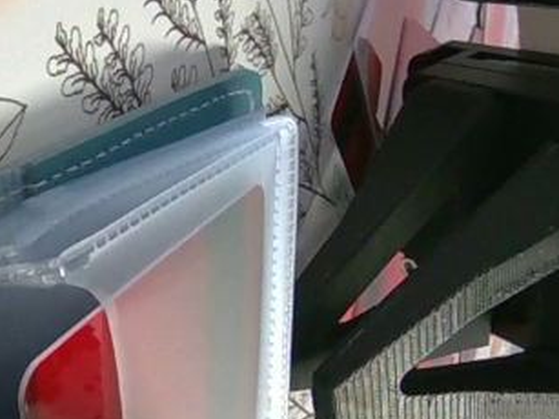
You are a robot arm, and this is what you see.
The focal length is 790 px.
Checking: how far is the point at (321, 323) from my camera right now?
roughly 6.5 inches
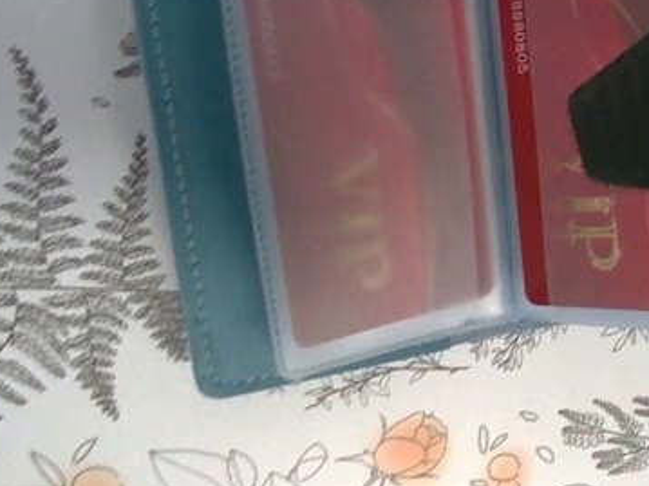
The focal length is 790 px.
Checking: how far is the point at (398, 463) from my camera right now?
roughly 7.6 inches
